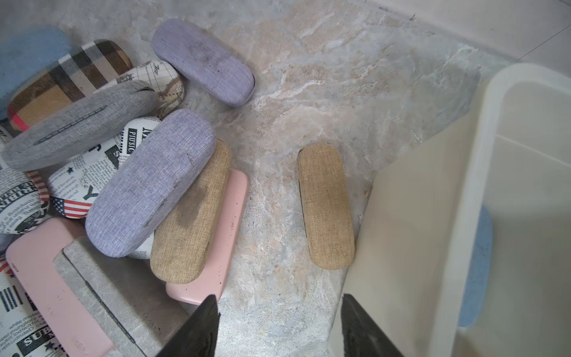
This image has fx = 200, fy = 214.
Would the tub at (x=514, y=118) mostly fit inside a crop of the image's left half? No
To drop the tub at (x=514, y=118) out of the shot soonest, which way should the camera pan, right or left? Left
